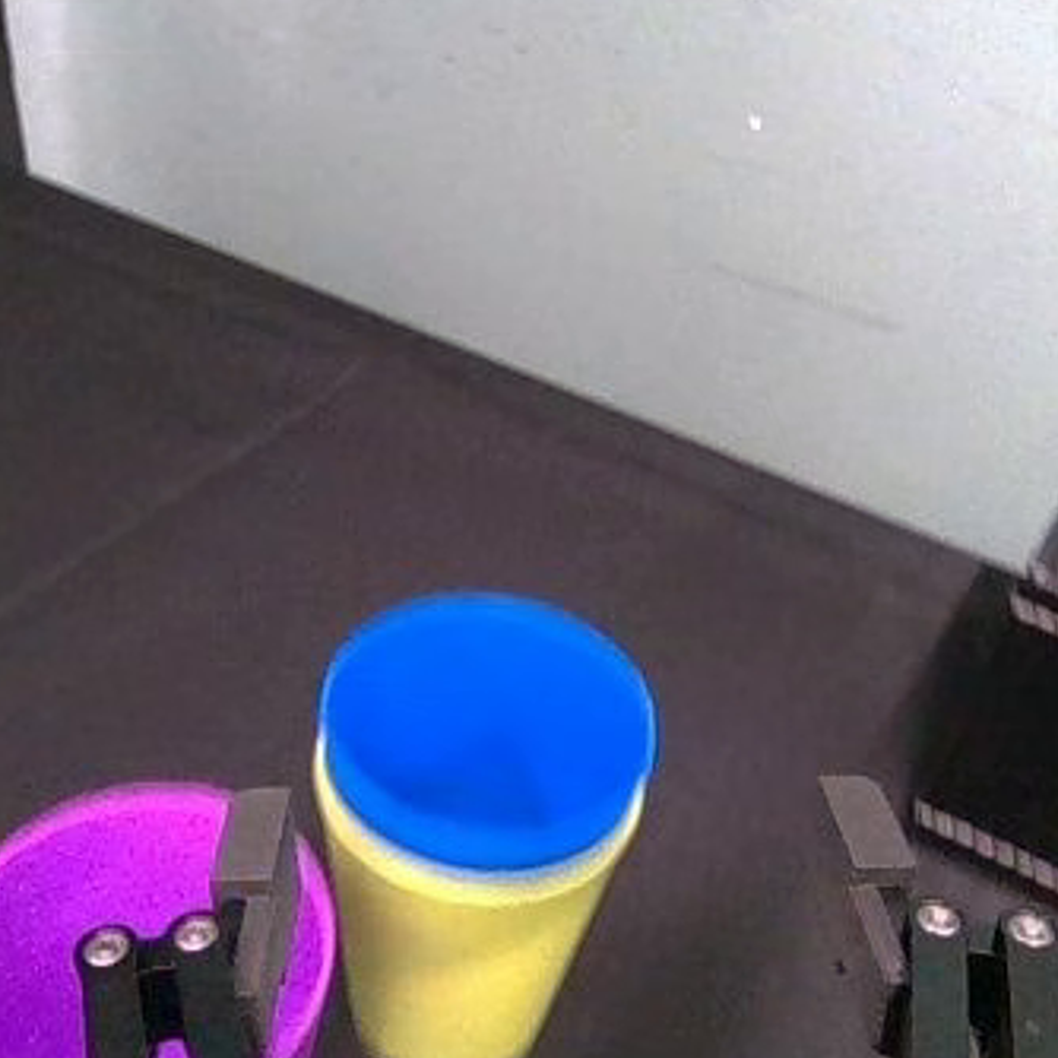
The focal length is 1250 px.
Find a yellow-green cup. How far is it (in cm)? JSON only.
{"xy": [486, 745], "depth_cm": 25.7}
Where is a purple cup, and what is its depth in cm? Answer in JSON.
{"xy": [121, 856], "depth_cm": 22.9}
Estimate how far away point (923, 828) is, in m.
0.337
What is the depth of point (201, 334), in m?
0.531
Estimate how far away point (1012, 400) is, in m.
0.677
